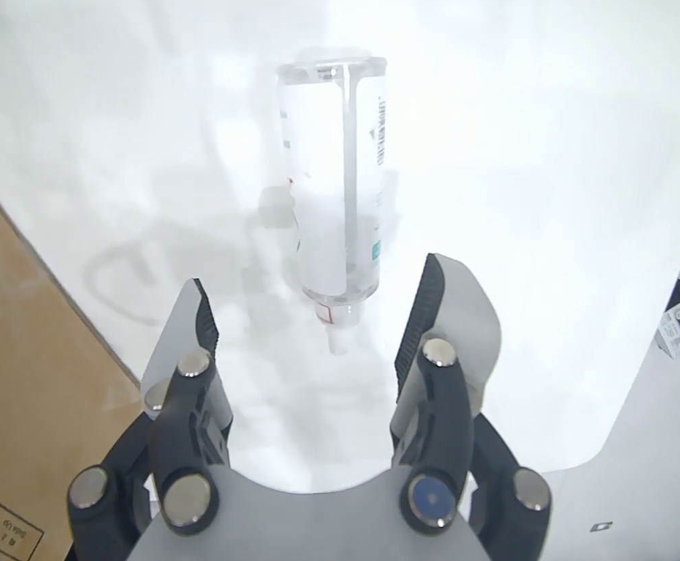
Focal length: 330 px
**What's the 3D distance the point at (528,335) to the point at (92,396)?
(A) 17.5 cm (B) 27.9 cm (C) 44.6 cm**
B

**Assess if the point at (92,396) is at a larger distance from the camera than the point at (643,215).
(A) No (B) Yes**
B

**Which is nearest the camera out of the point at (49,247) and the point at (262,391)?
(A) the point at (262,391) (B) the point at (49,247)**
B

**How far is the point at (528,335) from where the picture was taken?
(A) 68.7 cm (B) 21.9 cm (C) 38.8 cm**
B

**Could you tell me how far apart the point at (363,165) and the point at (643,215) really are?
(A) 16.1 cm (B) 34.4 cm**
A

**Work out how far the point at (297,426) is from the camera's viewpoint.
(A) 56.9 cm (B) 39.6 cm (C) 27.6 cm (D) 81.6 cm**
C

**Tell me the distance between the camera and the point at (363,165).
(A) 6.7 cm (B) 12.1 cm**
B

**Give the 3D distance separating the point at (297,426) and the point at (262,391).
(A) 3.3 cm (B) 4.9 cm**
B

